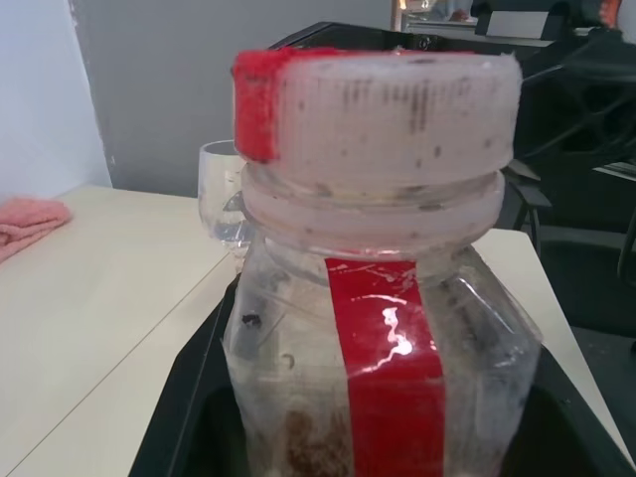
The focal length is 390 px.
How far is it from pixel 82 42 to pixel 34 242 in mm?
387

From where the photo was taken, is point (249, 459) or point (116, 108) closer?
point (249, 459)

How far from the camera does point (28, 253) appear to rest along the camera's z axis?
1.697 feet

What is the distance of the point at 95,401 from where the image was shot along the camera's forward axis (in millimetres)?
302

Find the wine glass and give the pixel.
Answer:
(221, 194)

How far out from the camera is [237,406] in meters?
0.061

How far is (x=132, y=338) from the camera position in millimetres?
366

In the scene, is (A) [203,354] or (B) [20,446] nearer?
(A) [203,354]

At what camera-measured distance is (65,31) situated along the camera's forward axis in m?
0.668

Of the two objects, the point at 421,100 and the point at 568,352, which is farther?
the point at 568,352

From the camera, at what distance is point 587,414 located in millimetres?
60

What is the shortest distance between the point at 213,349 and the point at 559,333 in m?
0.406

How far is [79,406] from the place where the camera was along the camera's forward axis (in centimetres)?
29.8

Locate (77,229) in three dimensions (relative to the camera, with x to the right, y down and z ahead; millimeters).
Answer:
(-364, -21, 587)

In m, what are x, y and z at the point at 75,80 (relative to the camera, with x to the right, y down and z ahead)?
(-0.442, -0.296, 0.702)

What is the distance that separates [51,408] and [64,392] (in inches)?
0.63

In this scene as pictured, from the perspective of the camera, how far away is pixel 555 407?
0.060m

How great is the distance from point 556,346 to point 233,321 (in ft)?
1.261
